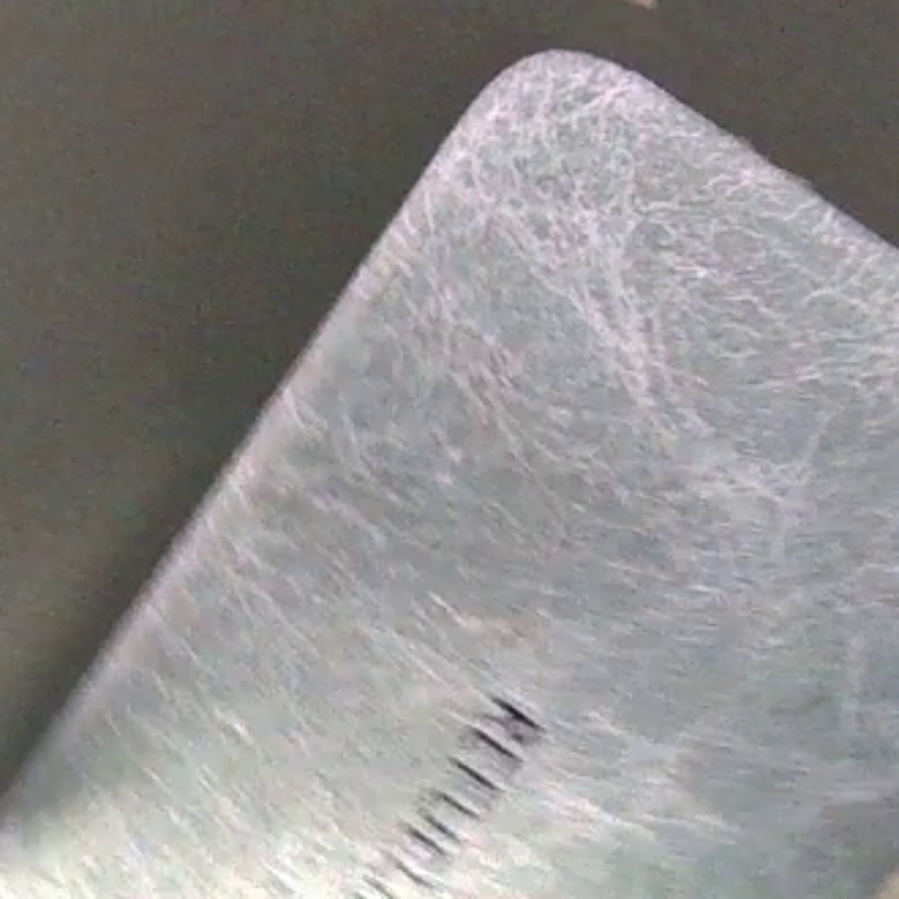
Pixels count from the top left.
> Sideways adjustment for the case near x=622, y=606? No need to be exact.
Roughly 1 centimeter to the right for the case near x=622, y=606.
